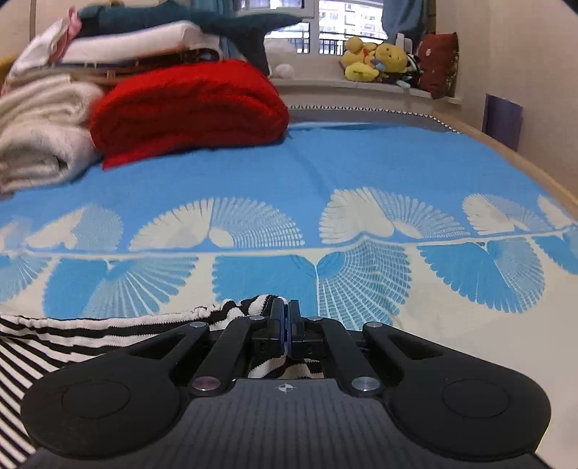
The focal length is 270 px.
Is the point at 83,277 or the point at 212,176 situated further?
the point at 212,176

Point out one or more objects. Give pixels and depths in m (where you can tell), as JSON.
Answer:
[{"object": "bedspread", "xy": [361, 162], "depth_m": 0.603}, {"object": "folded cream fleece", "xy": [40, 144]}, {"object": "folded red knit", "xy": [188, 108], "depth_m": 0.599}]

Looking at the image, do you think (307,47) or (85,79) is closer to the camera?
(85,79)

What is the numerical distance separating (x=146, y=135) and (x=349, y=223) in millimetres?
597

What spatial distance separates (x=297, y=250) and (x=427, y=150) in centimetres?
59.8

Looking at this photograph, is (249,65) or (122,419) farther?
(249,65)

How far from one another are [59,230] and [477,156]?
115.7cm

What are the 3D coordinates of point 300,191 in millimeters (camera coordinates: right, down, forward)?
(27, -92, 493)

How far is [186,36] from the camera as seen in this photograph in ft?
1.852

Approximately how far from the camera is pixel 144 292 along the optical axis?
0.998ft

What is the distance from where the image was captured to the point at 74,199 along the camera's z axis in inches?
20.24

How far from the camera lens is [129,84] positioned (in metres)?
0.560

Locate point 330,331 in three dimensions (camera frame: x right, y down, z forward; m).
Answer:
(0.015, 0.031, 0.089)

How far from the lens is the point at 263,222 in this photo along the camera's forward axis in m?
0.418

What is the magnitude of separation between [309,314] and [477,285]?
0.760ft

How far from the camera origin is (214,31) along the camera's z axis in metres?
0.644

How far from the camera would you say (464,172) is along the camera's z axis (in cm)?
58.5

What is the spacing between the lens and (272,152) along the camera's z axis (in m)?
0.665
